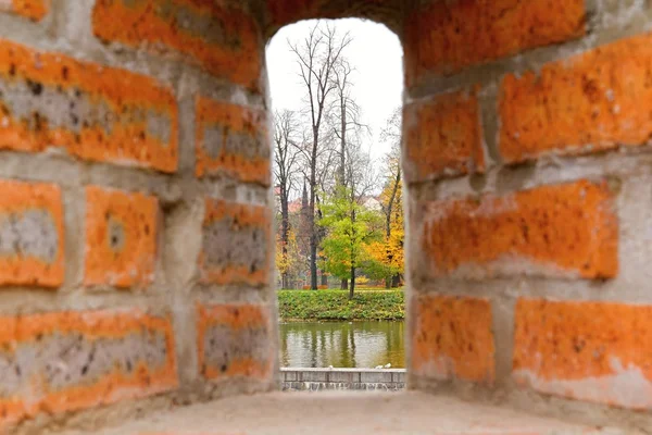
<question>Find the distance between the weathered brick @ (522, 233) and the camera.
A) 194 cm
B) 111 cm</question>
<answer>B</answer>
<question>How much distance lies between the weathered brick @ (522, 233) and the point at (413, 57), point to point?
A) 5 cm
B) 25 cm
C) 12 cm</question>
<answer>B</answer>
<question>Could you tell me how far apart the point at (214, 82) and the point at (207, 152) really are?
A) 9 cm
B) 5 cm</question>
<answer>A</answer>
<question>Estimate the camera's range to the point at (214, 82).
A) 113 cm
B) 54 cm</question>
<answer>A</answer>
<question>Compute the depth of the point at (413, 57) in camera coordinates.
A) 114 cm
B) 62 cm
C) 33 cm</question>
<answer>A</answer>
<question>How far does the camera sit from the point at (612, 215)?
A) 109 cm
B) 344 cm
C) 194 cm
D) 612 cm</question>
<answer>A</answer>
